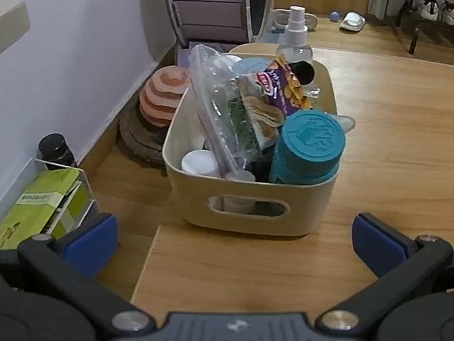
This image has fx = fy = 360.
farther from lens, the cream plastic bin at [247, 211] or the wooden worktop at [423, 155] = the wooden worktop
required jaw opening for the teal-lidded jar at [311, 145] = 4.3cm
